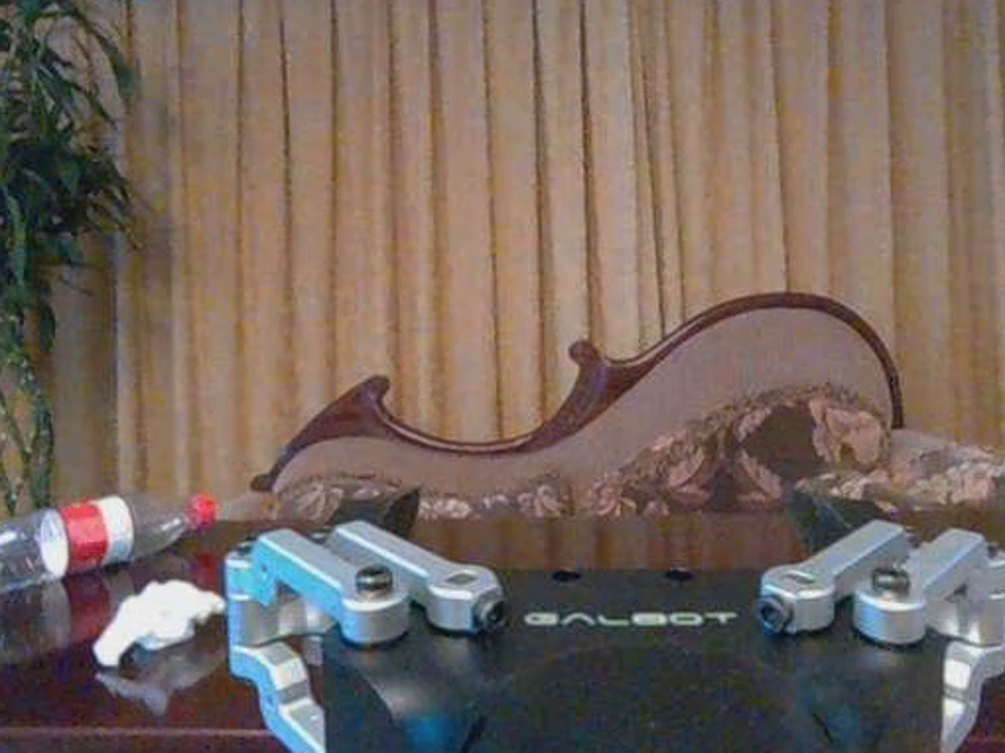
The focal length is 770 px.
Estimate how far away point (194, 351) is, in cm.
265.0
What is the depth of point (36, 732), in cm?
44.1
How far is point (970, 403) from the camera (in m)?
2.518
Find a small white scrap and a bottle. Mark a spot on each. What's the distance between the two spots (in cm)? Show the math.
Small white scrap: pixel (162, 616), depth ~ 53.1 cm
Bottle: pixel (38, 547), depth ~ 66.3 cm
Difference across the image ~ 17.9 cm
Depth difference = 66.3 - 53.1 = 13.2 cm
Distance = sqrt(difference across the image**2 + depth difference**2) = sqrt(17.9**2 + 13.2**2) = 22.2 cm
